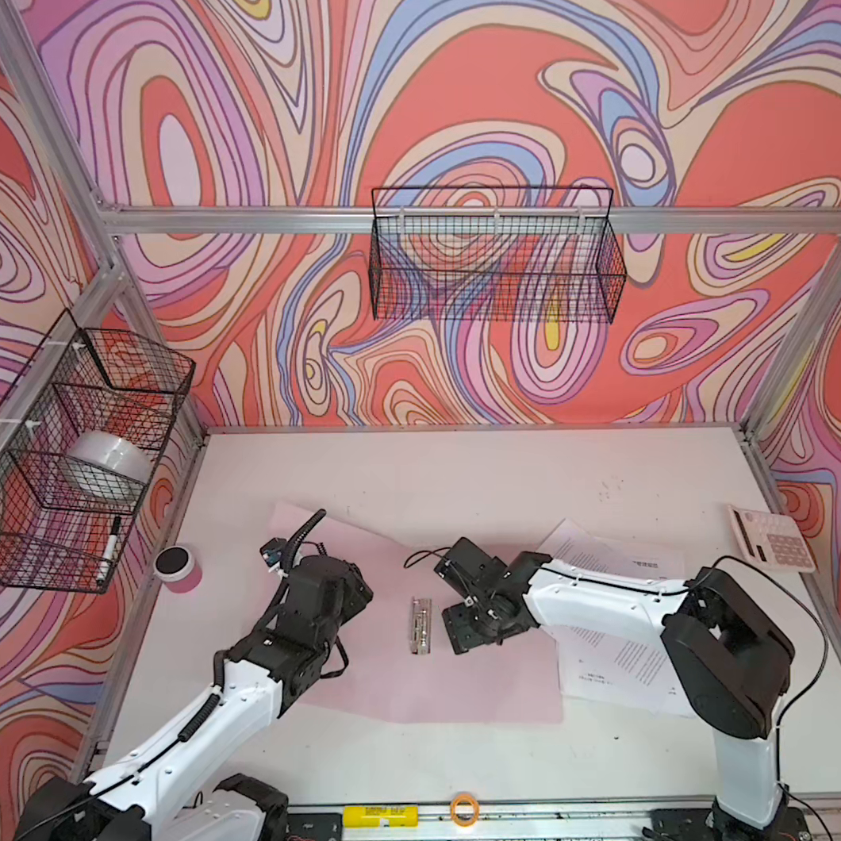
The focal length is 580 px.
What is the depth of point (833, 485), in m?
1.02
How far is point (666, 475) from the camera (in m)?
1.17
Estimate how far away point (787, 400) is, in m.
1.18
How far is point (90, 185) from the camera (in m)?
0.87
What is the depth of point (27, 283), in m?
0.78
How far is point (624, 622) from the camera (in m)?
0.56
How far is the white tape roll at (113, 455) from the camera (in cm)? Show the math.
True size ≈ 11.7 cm
Opposite edges: (71, 441), (155, 469)
Apparent size = sqrt((155 - 71)^2 + (469 - 441)^2) = 89 px
Distance = focal length * true size / apparent size = 580 * 11.7 / 89 = 76.2 cm
